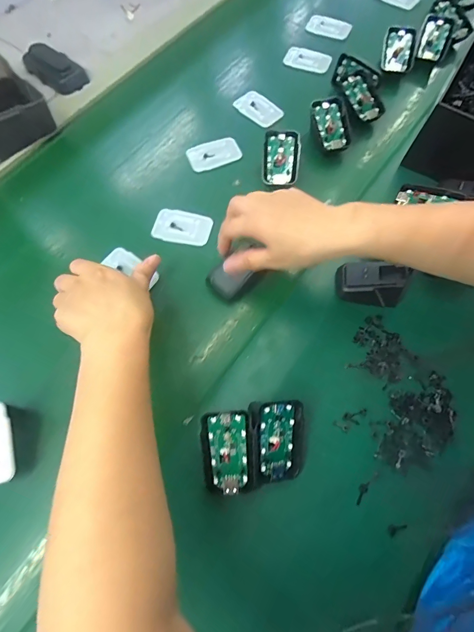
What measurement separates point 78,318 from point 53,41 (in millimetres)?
547

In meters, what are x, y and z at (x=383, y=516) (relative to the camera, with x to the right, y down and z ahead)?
(0.128, 0.175, 0.295)

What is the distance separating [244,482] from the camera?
287 millimetres

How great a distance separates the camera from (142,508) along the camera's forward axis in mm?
205

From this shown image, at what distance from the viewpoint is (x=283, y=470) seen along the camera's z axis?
0.29 metres

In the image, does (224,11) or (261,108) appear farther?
(224,11)

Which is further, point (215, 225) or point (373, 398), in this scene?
point (215, 225)

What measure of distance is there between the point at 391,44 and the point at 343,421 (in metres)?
0.55

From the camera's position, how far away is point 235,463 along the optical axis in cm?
28.9

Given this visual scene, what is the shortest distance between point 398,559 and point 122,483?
9.36 inches

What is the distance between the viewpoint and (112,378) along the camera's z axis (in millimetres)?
244

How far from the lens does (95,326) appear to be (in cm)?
26.8

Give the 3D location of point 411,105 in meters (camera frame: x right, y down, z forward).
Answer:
(0.250, -0.303, 0.486)

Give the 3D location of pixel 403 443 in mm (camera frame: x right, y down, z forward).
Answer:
(155, 118, 314)

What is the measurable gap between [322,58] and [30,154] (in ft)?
1.49

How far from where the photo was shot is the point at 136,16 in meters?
0.57

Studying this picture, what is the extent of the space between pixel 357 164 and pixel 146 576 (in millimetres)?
509

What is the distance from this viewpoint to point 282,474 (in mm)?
293

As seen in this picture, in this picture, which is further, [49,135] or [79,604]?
[49,135]

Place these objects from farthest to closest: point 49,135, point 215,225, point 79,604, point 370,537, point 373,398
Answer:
point 49,135 → point 215,225 → point 373,398 → point 370,537 → point 79,604

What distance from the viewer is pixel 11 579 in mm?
283

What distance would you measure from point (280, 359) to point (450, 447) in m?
0.17

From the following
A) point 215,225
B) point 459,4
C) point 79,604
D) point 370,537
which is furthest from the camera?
point 459,4
